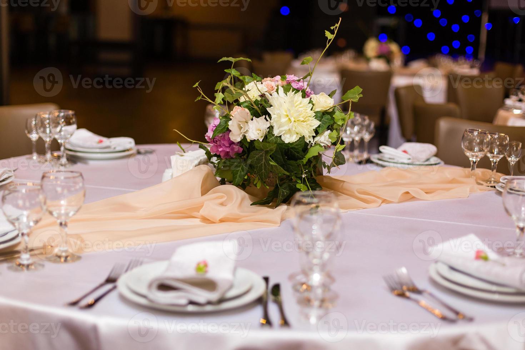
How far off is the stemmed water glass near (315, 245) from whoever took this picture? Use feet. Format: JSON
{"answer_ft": 5.2}
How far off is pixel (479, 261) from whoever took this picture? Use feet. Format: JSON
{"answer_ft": 5.4}
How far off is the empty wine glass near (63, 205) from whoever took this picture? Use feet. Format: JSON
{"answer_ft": 5.7}
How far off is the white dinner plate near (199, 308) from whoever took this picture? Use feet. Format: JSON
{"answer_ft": 4.9}
